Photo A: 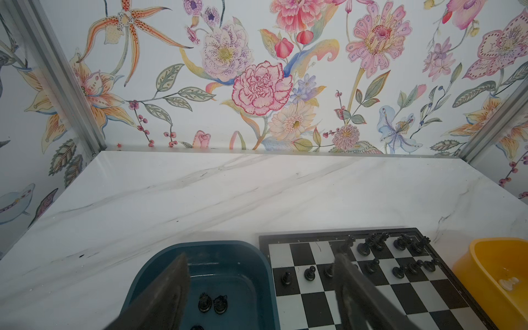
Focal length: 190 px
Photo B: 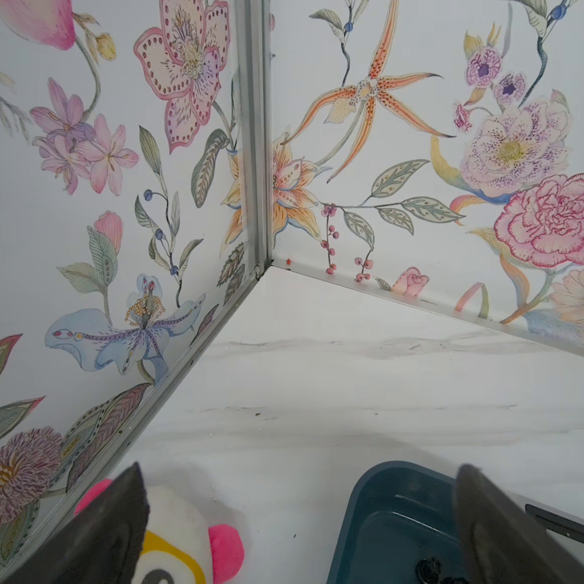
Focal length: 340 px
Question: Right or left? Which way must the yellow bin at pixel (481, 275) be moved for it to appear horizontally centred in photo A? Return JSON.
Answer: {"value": "left"}

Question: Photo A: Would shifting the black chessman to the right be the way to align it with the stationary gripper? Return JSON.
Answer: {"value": false}

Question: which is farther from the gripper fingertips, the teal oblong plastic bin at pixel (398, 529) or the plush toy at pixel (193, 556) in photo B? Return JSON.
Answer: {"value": "teal oblong plastic bin"}

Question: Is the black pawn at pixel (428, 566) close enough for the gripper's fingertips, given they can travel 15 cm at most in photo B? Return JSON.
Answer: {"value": false}

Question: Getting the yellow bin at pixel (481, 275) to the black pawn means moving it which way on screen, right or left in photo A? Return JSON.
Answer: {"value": "left"}

